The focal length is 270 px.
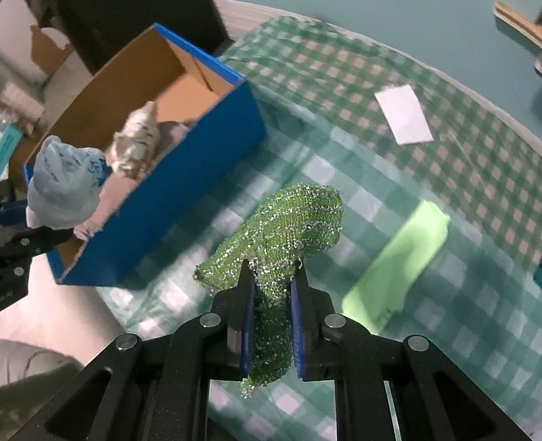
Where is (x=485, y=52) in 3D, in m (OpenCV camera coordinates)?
(0.551, -0.413, 0.433)

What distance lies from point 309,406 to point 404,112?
2.348ft

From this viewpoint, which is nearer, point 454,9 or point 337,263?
point 337,263

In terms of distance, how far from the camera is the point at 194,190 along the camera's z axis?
31.9 cm

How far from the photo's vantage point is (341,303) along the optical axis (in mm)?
287

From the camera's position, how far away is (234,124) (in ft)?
0.920

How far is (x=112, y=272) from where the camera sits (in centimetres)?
30.6

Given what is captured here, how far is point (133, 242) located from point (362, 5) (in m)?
0.808

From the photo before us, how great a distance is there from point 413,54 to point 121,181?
81.9 cm

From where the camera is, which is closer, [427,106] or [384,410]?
[384,410]

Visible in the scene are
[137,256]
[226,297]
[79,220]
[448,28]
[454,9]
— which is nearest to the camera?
[226,297]

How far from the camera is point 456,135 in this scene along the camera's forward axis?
0.610 meters

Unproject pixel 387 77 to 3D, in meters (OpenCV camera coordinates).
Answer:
(0.349, -0.420, 0.680)

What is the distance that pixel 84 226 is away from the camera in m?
0.295

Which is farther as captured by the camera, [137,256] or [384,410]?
[137,256]

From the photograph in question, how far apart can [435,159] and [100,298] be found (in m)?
1.087

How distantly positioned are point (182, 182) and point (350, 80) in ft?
2.195

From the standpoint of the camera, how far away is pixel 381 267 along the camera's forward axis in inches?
11.02

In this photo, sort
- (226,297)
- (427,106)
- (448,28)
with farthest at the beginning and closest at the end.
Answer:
(427,106), (448,28), (226,297)

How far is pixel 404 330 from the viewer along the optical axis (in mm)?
266

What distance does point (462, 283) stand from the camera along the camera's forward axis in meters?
0.262

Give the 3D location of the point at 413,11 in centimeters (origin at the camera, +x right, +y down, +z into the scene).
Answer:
(37.5, -53.3, 48.2)

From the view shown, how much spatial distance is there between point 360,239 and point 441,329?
152mm
